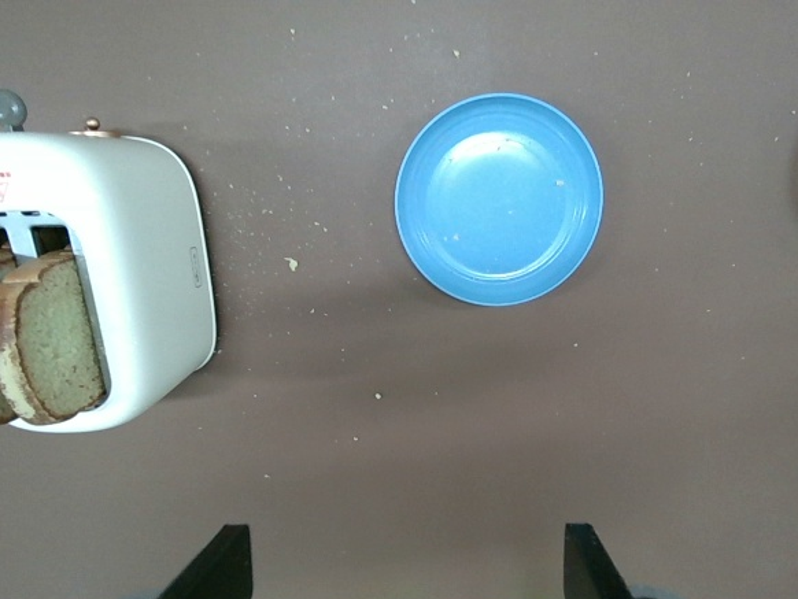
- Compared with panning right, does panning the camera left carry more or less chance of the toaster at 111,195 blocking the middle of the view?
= more
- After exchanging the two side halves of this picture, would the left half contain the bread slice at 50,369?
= no
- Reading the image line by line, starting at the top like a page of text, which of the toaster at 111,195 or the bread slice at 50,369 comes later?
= the bread slice
